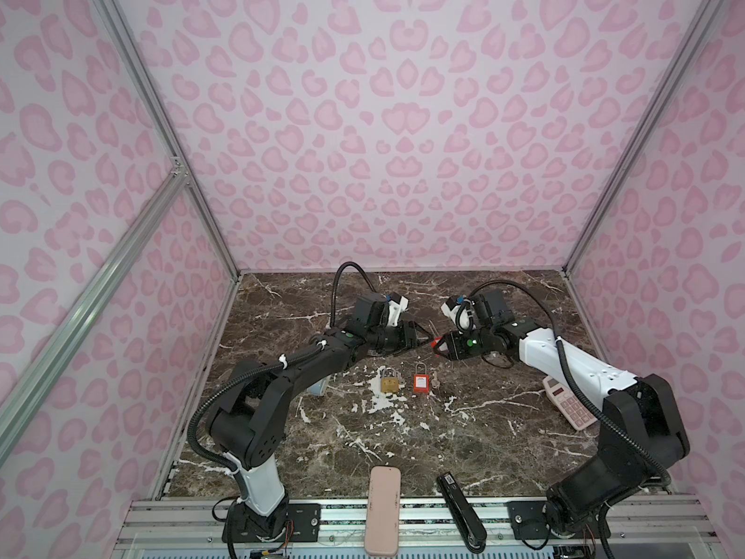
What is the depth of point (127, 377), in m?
0.778
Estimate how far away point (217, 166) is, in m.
0.967
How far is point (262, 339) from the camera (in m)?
1.054
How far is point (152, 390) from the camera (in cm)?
85.5
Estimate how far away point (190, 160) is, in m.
0.949
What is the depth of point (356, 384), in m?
0.958
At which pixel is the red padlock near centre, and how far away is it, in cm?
(422, 381), 94.1 cm
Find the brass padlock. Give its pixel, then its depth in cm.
(389, 382), 94.6 cm
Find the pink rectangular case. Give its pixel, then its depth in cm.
(383, 519), 73.1 cm
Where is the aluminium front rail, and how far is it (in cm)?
(647, 525), 74.6 cm
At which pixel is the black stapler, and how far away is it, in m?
(472, 526), 0.699 m
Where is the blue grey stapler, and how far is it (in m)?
(315, 390), 0.921 m
